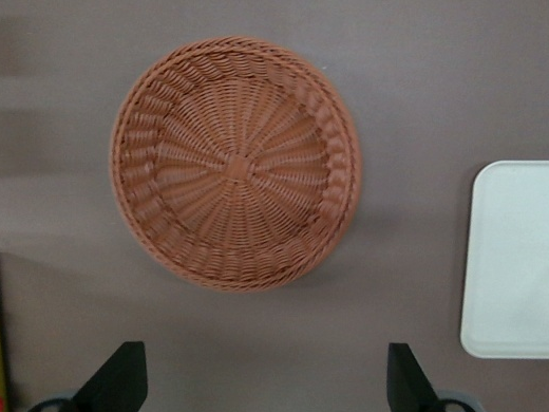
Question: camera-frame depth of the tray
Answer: 51 cm.

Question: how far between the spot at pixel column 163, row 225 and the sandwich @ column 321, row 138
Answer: Not visible.

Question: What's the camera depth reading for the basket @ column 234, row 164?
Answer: 52 cm.

